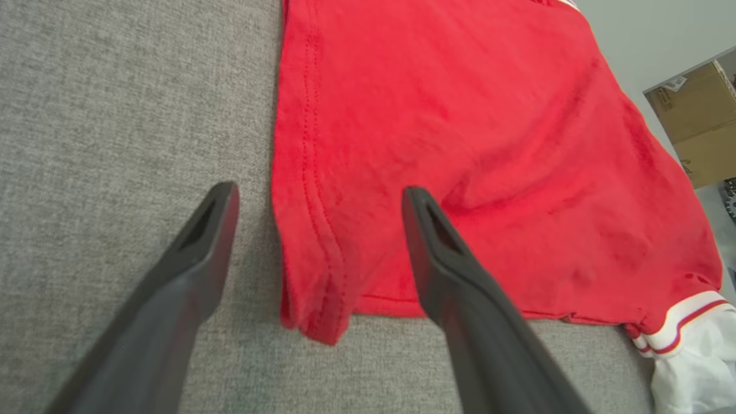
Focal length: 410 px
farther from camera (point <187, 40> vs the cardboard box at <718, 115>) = cardboard box at <718, 115>
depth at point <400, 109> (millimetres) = 175
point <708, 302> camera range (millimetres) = 296
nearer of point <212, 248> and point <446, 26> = point <212, 248>
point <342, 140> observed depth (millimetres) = 154
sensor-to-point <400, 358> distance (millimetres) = 150
